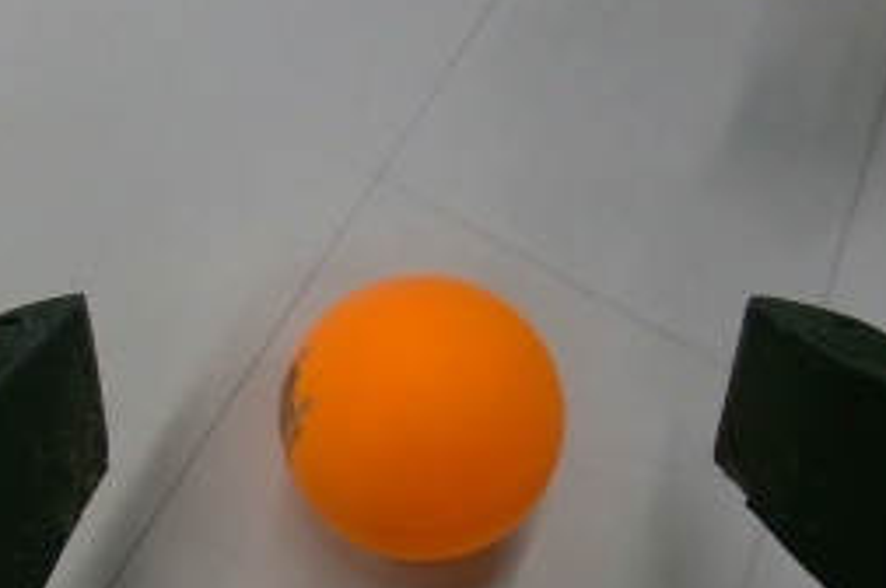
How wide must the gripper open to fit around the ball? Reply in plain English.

The width of the ball is 0.037 m.

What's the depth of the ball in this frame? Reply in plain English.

The scene depth at the ball is 0.091 m.

